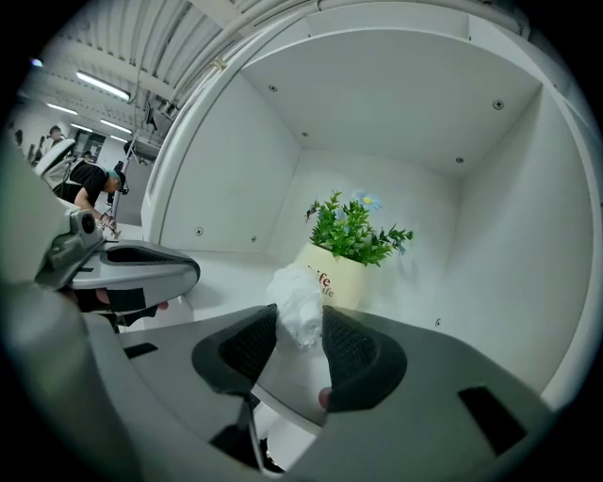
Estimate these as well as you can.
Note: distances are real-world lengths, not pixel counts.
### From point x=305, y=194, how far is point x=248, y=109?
0.211 m.

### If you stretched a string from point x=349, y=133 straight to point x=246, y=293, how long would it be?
0.324 m.

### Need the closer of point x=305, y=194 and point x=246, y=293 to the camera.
Point x=246, y=293.

